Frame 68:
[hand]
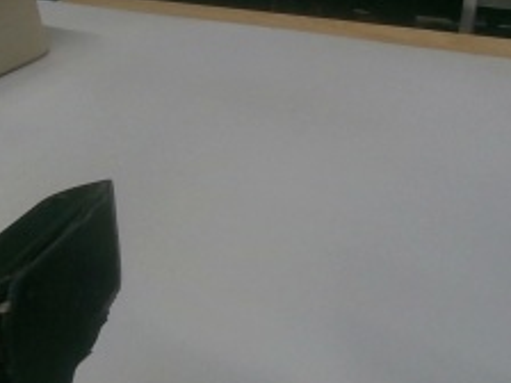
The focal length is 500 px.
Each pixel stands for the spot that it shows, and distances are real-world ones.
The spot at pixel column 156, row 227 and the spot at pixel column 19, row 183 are 10.9 centimetres apart.
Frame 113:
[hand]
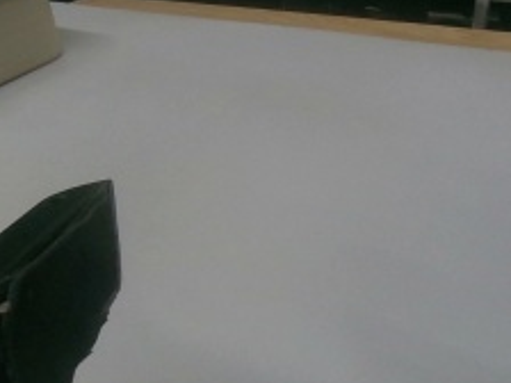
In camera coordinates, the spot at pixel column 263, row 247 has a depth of 25.4 centimetres.
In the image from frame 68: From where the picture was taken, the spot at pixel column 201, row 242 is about 26.1 centimetres away.
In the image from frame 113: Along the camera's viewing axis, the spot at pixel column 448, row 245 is 23.8 centimetres out.
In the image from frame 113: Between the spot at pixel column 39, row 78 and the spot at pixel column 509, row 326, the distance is 43.1 centimetres.
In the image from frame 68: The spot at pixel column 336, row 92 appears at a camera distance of 38.0 centimetres.
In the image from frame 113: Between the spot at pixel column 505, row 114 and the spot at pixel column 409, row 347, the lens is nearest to the spot at pixel column 409, row 347.
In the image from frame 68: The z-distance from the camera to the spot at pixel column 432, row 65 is 40.3 centimetres.
